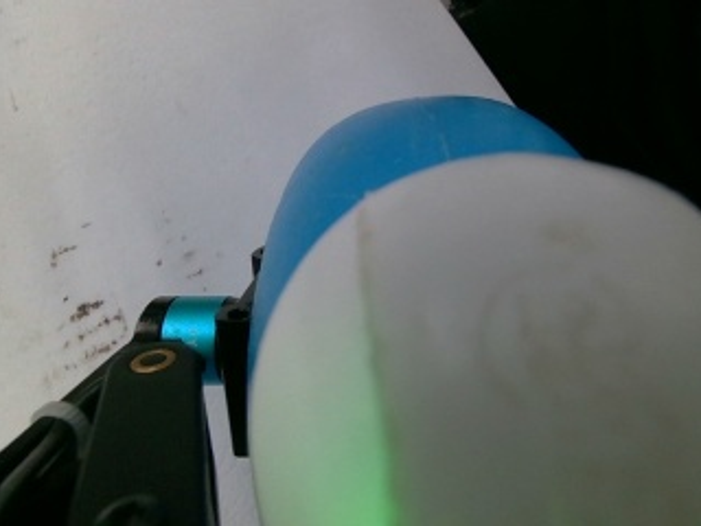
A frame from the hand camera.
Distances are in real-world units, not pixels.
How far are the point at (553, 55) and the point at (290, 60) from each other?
17.1 cm
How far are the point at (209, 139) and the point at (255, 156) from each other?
2.8 cm
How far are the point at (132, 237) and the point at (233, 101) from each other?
8.9 cm
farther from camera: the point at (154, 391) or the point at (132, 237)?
the point at (132, 237)
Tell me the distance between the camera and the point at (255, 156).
25.3 cm
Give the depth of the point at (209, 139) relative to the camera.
25.8 cm
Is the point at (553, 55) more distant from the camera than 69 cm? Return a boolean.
false
